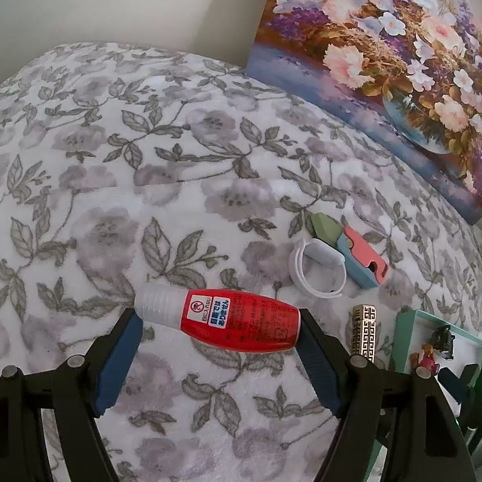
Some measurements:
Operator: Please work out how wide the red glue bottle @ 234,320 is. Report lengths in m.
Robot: 0.024 meters
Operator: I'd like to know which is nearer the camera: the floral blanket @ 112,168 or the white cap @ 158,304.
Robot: The white cap
